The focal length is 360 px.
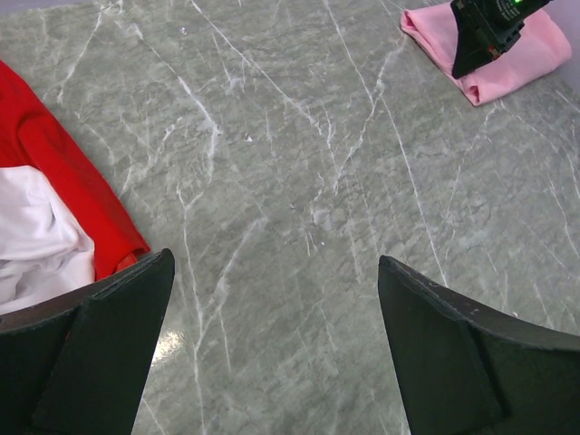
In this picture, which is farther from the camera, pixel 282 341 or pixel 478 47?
pixel 478 47

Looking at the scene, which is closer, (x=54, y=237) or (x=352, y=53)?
(x=54, y=237)

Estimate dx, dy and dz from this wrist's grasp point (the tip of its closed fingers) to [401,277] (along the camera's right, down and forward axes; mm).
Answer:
(44, 2, -30)

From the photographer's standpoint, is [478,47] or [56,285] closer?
[56,285]

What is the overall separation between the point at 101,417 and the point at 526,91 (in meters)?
0.734

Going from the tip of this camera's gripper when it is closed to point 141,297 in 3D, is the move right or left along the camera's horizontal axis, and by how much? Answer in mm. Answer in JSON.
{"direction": "left", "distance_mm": 43}

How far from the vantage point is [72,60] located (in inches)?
17.17

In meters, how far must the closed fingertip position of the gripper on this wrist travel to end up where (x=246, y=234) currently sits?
0.243

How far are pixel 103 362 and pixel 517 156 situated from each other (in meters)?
0.603

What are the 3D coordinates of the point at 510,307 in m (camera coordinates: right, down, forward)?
(0.265, 0.105, 0.419)

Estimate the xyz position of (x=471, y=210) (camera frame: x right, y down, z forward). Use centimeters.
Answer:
(24.2, -1.2, 46.7)

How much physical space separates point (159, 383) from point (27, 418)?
0.271 metres

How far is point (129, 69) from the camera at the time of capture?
1.470ft

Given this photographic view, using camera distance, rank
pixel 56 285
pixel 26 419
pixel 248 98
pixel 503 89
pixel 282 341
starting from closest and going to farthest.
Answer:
pixel 26 419, pixel 56 285, pixel 282 341, pixel 248 98, pixel 503 89

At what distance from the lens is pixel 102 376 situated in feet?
0.311

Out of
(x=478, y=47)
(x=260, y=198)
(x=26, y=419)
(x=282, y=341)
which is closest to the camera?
(x=26, y=419)

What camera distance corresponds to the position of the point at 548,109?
0.595 metres

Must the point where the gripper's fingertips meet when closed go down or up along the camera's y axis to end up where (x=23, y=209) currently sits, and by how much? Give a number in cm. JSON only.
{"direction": "up", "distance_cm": 2.6}

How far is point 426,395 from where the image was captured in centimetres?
9.6

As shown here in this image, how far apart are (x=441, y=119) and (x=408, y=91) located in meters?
0.066

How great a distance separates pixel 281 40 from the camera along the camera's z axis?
1.729ft

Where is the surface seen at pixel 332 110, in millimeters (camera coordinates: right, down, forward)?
(60, -152, 490)

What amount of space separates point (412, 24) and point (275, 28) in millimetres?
236

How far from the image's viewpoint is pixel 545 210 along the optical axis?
495mm

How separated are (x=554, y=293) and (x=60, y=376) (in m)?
0.531

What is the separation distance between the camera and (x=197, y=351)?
33.0cm

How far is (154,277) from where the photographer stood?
0.128 meters
